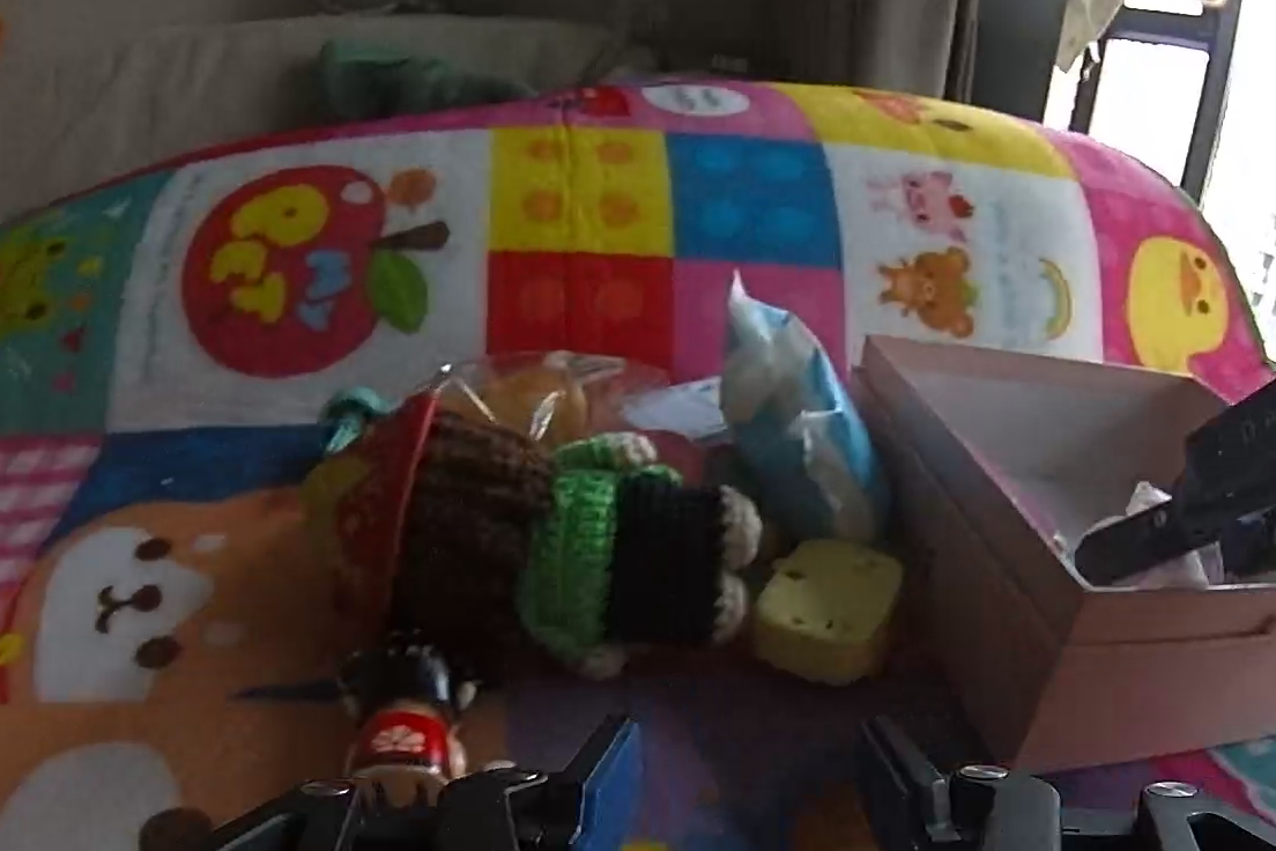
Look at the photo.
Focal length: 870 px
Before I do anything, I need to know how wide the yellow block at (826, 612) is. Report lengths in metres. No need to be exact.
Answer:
0.04
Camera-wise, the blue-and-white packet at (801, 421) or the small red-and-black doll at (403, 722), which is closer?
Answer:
small red-and-black doll
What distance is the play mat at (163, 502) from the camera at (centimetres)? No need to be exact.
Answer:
30
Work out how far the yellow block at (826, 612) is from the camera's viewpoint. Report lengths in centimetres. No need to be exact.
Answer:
26
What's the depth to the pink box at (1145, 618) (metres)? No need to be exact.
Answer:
0.22
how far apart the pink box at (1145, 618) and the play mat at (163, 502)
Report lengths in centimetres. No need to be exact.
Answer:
36
